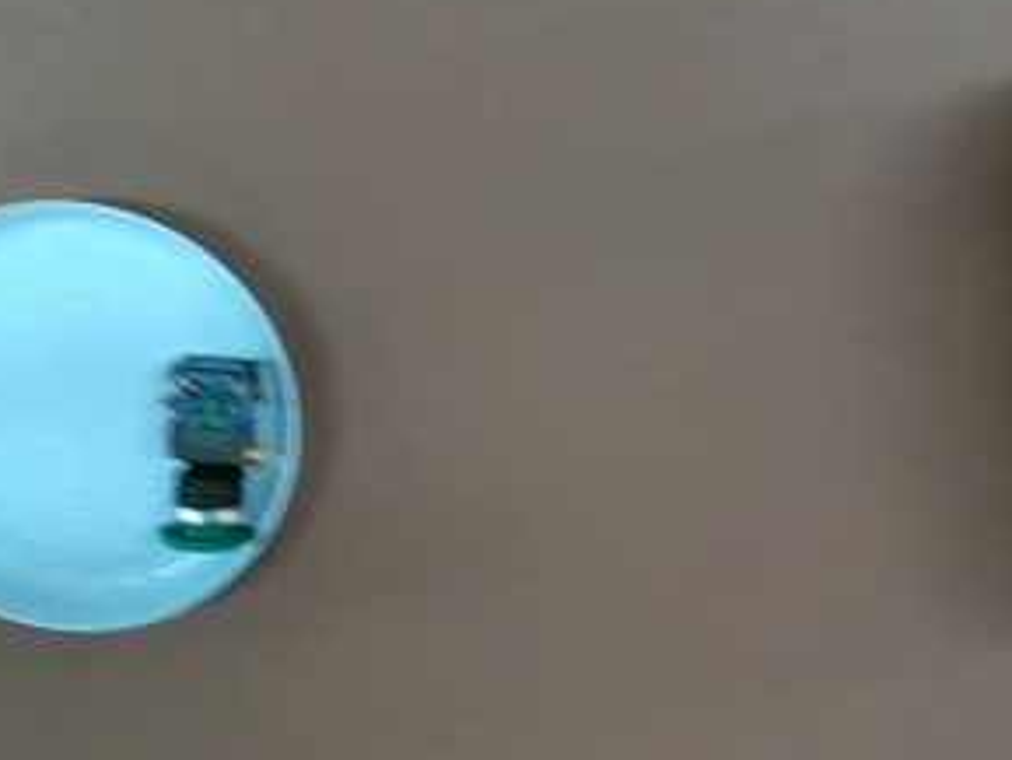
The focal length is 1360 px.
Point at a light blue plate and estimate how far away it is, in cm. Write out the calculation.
Position in the image: (15, 348)
Opposite edges: (71, 204), (71, 628)
Apparent size = 628 - 204 = 424 px
True size ≈ 18.2 cm
Depth = focal length · true size / apparent size = 1360 · 18.2 / 424 = 58.4 cm
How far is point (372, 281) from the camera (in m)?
0.580
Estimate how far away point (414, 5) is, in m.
0.561
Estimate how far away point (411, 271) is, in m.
0.580
